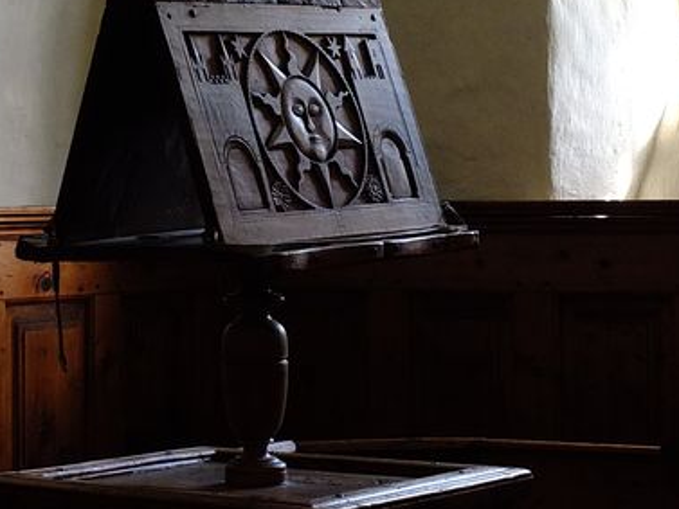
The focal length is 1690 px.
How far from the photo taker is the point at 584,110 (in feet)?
17.6

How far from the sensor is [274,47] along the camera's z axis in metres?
2.99

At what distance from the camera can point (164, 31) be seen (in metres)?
2.80

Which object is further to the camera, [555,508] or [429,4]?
[429,4]

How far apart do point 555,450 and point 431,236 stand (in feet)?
3.53

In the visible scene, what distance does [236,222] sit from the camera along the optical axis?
8.95 feet

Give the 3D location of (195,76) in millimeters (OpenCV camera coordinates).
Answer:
(-241, -299, 2816)

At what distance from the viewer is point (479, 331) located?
5327 millimetres

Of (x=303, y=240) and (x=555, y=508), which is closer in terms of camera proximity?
(x=303, y=240)

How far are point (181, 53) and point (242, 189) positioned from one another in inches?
10.2

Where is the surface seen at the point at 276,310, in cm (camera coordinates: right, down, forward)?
(-20, 18, 539)

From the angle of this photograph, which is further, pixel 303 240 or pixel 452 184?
pixel 452 184

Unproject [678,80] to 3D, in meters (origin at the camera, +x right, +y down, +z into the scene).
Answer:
(1.11, -0.58, 5.63)

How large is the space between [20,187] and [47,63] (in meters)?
0.39

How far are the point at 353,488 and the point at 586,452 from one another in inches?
49.8

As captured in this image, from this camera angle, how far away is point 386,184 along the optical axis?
10.1ft

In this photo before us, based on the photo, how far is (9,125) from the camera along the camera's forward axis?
487 centimetres

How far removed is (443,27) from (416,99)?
0.25 metres

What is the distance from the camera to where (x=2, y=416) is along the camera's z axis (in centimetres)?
484

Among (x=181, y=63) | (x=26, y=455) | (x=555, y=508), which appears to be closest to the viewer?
(x=181, y=63)

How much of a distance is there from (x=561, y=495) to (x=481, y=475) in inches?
41.5

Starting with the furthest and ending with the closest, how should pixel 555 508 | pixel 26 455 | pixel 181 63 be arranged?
pixel 26 455 → pixel 555 508 → pixel 181 63

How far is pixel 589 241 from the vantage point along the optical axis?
521 centimetres
